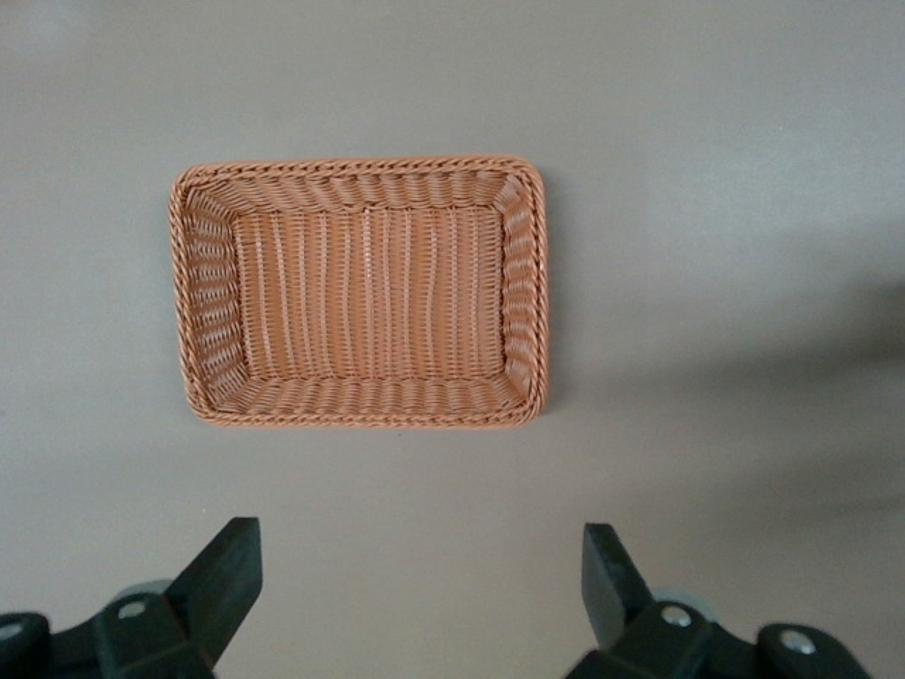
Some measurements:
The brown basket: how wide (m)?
0.243
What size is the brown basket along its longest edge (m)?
0.343
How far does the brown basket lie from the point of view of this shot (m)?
0.558
